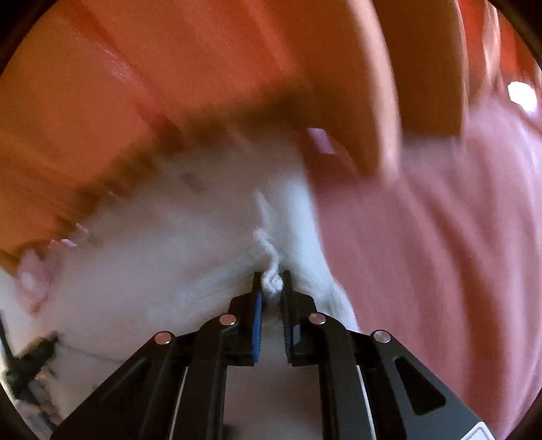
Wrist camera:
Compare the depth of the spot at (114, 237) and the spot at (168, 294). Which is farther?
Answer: spot at (114, 237)
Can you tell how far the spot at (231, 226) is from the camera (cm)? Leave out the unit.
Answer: 16.1
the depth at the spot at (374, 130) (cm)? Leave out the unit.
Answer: 13.0
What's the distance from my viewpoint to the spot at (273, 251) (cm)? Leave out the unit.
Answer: 12.8
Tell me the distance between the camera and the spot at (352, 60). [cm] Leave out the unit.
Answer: 9.7
